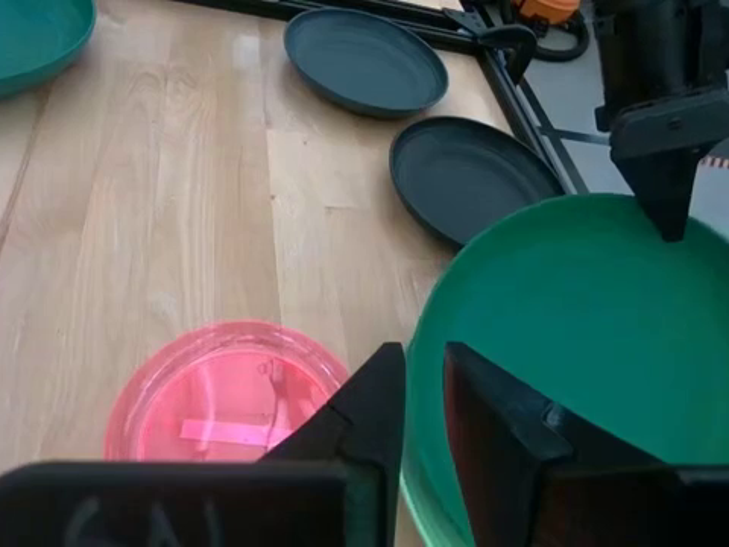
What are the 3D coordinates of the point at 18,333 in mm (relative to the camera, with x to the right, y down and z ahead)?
(-214, 37, 305)

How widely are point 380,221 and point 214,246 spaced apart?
0.148 metres

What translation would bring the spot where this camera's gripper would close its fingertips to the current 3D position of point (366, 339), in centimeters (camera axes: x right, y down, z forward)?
(-1.1, 3.1, 26.1)

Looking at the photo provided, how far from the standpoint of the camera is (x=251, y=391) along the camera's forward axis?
1.049 ft

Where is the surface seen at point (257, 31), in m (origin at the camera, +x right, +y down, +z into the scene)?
(-0.125, -0.284, 0.575)

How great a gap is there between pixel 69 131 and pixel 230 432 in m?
0.293

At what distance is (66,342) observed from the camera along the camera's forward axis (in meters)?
0.310

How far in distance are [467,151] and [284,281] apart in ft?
0.880

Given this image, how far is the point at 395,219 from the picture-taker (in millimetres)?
454

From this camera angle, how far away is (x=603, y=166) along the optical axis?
229.5cm

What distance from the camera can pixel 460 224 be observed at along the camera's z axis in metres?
0.466

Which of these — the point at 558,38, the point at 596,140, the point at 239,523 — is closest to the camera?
the point at 239,523

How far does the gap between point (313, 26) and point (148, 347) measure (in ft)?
1.429

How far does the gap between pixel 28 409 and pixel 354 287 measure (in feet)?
0.746

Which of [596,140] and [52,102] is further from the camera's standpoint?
[596,140]

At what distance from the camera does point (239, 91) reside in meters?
0.500

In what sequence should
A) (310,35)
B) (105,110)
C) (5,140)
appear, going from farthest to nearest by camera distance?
(310,35) > (105,110) > (5,140)

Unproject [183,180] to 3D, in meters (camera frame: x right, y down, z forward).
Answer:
(-0.152, -0.078, 0.414)

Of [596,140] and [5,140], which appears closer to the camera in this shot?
[5,140]

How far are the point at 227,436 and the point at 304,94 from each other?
0.370 metres

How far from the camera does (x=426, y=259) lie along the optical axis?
1.427 ft

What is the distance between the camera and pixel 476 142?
21.12 inches

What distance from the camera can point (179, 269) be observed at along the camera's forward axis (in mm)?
362

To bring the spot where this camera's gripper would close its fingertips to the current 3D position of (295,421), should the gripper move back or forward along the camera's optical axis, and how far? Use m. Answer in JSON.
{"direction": "forward", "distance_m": 0.207}

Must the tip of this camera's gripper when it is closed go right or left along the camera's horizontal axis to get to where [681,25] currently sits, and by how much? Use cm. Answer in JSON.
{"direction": "right", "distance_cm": 15.4}

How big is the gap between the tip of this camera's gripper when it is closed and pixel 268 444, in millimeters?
225
